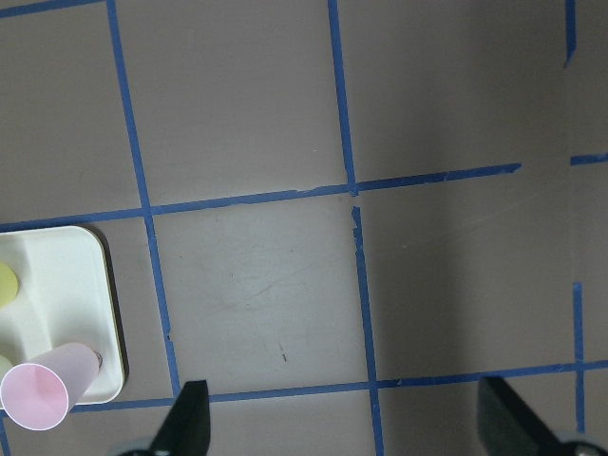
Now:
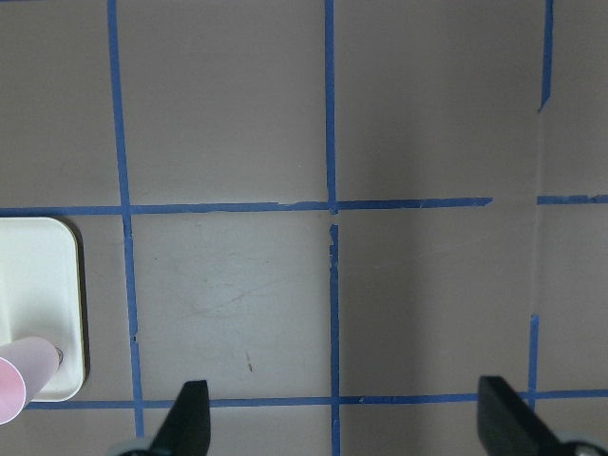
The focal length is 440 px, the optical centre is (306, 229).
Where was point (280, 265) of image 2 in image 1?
[305, 253]
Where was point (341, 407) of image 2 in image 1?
[380, 391]
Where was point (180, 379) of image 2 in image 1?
[216, 374]
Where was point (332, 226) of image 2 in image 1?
[354, 209]
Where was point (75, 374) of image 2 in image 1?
[115, 376]
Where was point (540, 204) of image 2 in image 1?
[574, 165]
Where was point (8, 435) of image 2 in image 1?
[59, 438]
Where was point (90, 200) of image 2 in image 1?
[112, 205]
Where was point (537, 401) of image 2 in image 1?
[586, 372]
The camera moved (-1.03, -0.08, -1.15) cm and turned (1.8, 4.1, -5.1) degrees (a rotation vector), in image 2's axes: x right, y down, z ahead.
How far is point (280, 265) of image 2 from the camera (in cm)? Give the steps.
In image 1: (305, 253)
Lens distortion: small
Corrected for the turn = (305, 253) rotated by (-1.8, -4.1, 5.1) degrees = (271, 265)
Parallax in x = 271 - 280 = -9 px, too small to triangulate
Estimated depth ≈ 51.8 cm
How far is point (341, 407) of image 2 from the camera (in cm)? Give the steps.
In image 1: (380, 391)
Lens distortion: small
Corrected for the turn = (380, 391) rotated by (-1.8, -4.1, 5.1) degrees = (333, 410)
Parallax in x = 333 - 341 = -8 px, too small to triangulate
Estimated depth ≈ 54.0 cm
